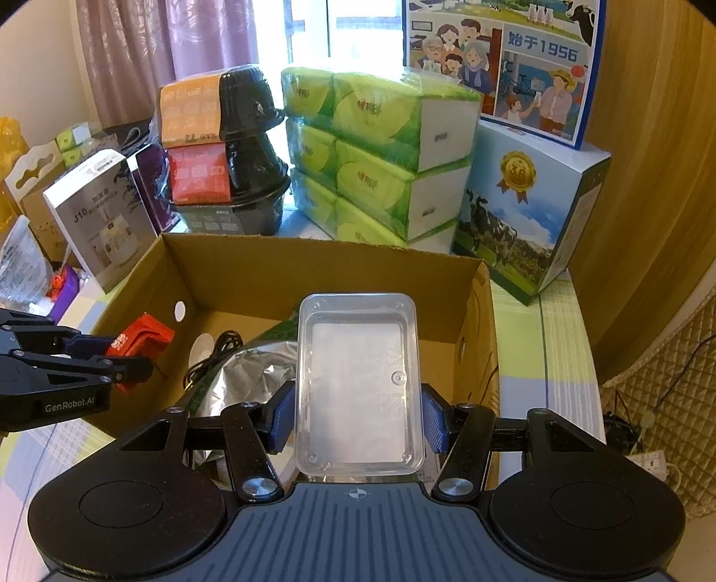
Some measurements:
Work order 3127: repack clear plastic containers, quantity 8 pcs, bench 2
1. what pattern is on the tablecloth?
Pastel checks
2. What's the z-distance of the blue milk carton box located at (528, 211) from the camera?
approximately 13.1 inches
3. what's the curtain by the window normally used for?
It's used to block light and give privacy.
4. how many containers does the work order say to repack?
The work order says to repack 8 pcs.
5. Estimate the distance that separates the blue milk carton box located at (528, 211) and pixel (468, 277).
approximately 5.2 inches
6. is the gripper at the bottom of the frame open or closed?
Open, with a wide gap between the fingers
